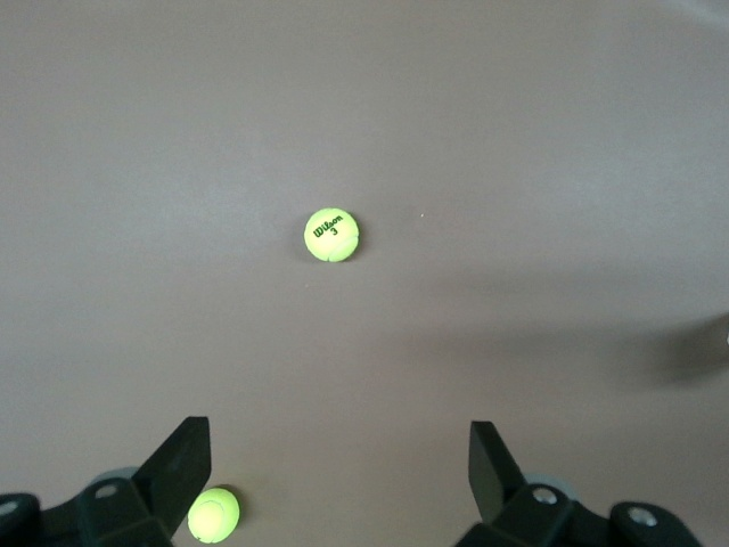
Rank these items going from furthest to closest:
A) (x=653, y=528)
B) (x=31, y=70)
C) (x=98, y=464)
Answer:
(x=98, y=464) > (x=31, y=70) > (x=653, y=528)

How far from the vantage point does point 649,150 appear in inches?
22.95

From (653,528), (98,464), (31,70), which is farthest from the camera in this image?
(98,464)

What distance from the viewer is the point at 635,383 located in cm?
61.2

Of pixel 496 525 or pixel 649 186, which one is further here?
pixel 649 186

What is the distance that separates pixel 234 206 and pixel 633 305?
0.562 meters

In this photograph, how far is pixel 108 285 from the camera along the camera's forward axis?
0.606m

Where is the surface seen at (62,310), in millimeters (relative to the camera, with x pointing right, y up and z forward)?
(-426, -45, 609)

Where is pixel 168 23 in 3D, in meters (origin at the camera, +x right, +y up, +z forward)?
(-0.262, 0.334, 0.572)

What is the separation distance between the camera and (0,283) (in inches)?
23.86

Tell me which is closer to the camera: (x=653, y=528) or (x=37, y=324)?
(x=653, y=528)

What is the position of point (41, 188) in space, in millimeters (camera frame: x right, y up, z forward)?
(-443, 122, 593)

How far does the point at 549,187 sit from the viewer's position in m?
0.589

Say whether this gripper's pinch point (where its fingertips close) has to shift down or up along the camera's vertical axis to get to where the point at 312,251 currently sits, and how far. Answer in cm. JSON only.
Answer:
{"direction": "up", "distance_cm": 9.6}

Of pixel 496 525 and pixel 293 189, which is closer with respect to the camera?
pixel 496 525

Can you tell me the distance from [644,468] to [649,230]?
33.7 cm

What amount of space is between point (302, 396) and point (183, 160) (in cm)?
35.9

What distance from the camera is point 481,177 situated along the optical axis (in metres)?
0.588

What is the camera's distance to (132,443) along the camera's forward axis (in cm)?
62.8

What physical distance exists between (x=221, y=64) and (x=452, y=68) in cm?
30.4

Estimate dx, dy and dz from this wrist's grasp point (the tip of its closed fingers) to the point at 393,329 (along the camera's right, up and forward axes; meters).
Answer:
(0.045, -0.008, 0.444)

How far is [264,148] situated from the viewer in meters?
0.586

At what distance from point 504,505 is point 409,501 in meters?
0.582

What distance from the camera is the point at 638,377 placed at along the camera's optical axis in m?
0.611

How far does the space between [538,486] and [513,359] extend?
0.522 meters

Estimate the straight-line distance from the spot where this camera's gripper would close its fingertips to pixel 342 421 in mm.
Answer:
478

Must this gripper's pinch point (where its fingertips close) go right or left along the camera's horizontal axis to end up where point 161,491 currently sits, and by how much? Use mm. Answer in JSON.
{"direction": "left", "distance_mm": 45}
